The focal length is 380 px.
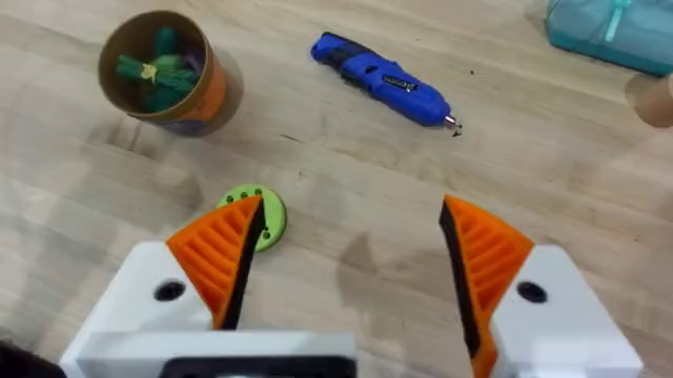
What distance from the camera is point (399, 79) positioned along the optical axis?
0.484m

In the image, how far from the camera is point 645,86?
0.502 meters

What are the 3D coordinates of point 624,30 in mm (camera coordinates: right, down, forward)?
(339, -183, 460)

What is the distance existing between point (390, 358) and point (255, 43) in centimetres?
46.7

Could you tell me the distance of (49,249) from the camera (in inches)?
20.84

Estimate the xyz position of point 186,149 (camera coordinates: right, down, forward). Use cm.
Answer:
(-21.6, -4.8, 53.9)

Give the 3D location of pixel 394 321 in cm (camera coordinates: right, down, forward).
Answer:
(6.6, 17.1, 47.4)

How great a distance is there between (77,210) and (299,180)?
31.5cm

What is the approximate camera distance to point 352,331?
476mm

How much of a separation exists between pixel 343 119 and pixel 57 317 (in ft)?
1.528

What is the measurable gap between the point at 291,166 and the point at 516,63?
33.6cm

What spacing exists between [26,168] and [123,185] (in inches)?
6.05

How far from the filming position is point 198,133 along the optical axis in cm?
54.1

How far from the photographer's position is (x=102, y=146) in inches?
21.70

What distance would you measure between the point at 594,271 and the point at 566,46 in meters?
0.295

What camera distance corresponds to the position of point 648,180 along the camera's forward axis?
481 millimetres

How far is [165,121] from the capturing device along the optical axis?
0.467m

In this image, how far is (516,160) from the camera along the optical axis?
49.9 centimetres
